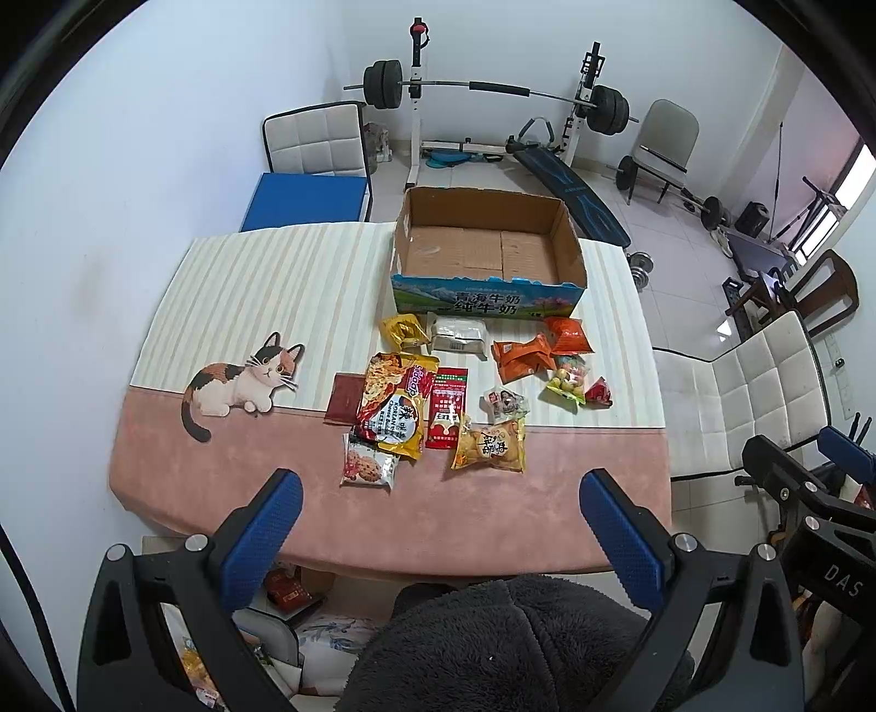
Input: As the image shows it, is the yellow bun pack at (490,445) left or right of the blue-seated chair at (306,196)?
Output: Right
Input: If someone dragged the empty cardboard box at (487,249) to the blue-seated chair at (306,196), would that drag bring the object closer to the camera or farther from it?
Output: Farther
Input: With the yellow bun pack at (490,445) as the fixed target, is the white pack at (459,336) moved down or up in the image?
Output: Down
